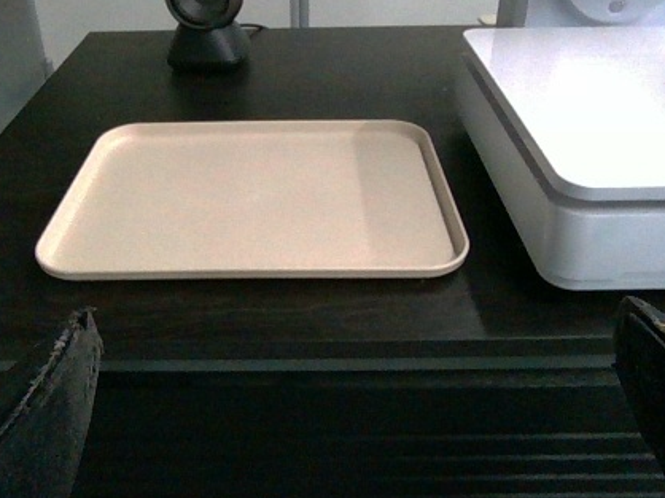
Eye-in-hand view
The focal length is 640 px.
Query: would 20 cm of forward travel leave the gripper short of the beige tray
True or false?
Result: True.
